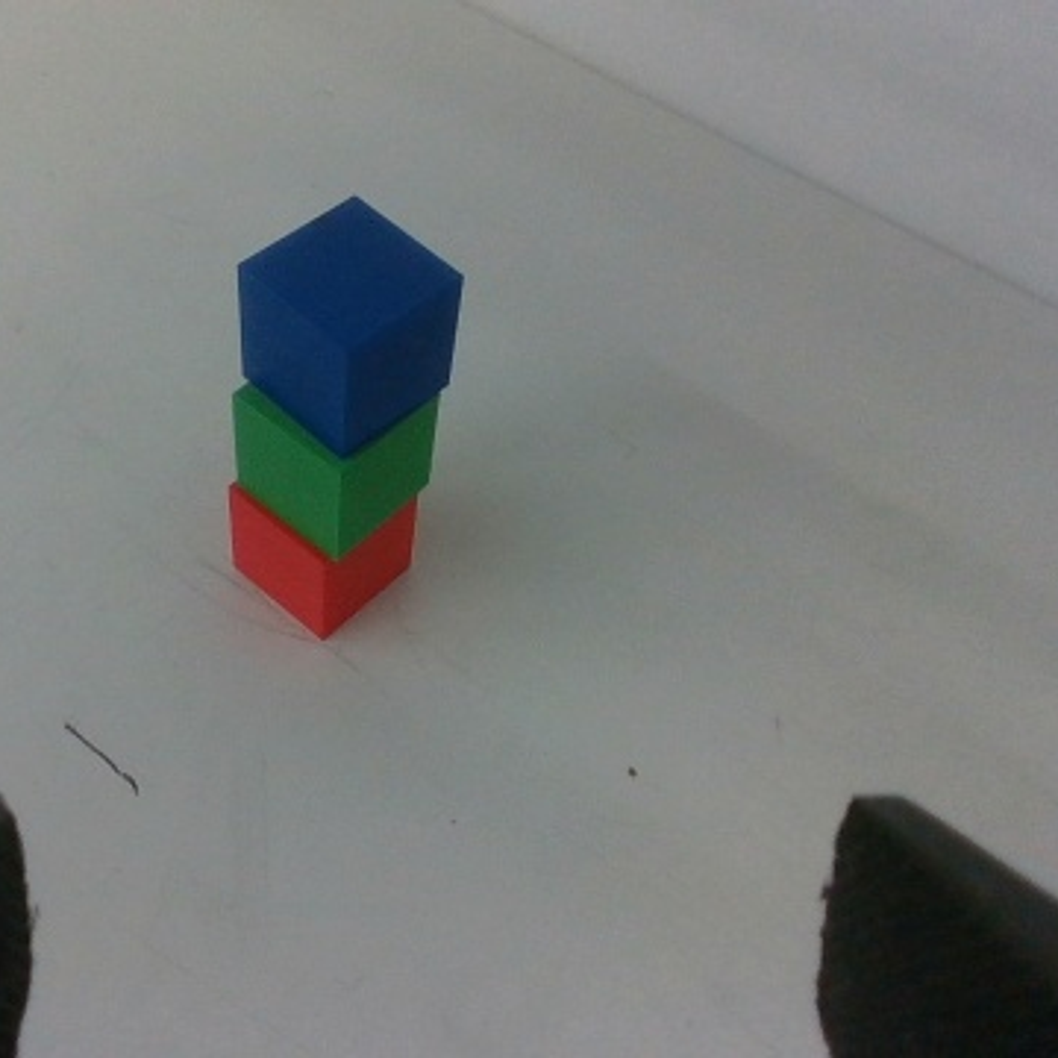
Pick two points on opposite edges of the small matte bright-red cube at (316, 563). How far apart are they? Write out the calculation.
Real span: about 6.6 cm
Opposite edges: (233, 557), (403, 571)
Apparent span = sqrt((403 - 233)^2 + (571 - 557)^2) = 171 px
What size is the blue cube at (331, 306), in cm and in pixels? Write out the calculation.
Real span: about 7.1 cm
Opposite edges: (268, 251), (433, 396)
Apparent span = sqrt((433 - 268)^2 + (396 - 251)^2) = 220 px
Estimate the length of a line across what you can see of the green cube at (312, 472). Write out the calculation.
Real span: about 6.6 cm
Opposite edges: (240, 468), (428, 480)
Apparent span = sqrt((428 - 240)^2 + (480 - 468)^2) = 188 px
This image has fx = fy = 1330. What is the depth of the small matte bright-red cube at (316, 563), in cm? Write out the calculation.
Depth = focal length * real span / apparent span = 1330 * 6.6 / 171 = 51.3 cm
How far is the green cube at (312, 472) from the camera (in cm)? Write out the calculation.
Depth = focal length * real span / apparent span = 1330 * 6.6 / 188 = 46.7 cm
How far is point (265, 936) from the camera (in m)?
0.441
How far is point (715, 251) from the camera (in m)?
0.630
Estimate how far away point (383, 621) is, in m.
0.513
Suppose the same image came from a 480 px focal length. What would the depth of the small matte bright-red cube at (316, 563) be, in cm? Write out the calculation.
Depth = focal length * real span / apparent span = 480 * 6.6 / 171 = 18.5 cm
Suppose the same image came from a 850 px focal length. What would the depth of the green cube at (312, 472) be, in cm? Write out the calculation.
Depth = focal length * real span / apparent span = 850 * 6.6 / 188 = 29.8 cm
